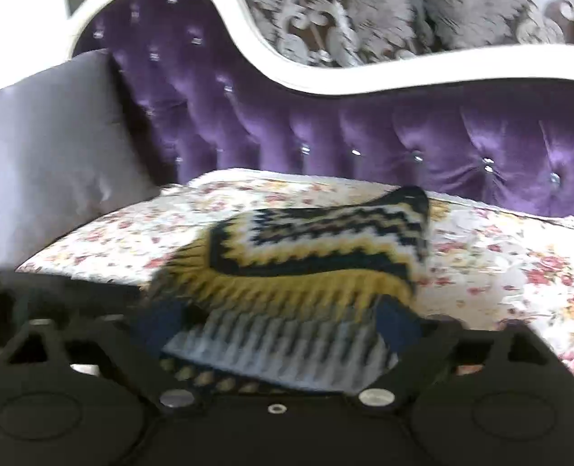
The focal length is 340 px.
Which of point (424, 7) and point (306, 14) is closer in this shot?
point (424, 7)

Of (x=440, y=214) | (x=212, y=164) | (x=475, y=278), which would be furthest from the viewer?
(x=212, y=164)

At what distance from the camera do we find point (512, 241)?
29.0 centimetres

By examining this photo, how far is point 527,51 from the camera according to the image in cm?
26.7

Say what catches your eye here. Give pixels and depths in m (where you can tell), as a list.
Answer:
- grey cushion (49,142): 0.464 m
- garment (320,251)

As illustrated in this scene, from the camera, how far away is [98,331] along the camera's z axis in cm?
7.8

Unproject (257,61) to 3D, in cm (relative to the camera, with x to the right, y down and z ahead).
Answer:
(-5.1, -29.6, 53.1)

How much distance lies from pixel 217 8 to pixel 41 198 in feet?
1.519

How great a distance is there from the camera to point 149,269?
37.4cm

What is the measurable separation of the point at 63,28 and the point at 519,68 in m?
0.959

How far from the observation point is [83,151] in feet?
1.647

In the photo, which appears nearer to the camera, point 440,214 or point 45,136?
point 440,214

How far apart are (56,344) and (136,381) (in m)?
0.029

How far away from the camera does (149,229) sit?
45.2cm

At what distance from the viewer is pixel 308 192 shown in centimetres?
46.5

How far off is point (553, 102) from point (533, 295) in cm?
20.6

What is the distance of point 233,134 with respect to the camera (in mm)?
578

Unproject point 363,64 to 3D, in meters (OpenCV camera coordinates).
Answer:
(0.113, -0.247, 0.443)
